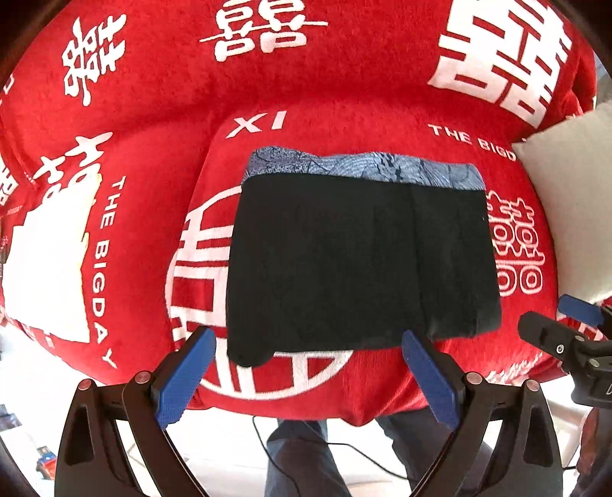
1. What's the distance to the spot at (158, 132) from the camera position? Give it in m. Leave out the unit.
0.339
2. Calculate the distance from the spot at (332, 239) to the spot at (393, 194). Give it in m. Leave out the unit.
0.078
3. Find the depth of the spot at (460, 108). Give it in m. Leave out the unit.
0.307
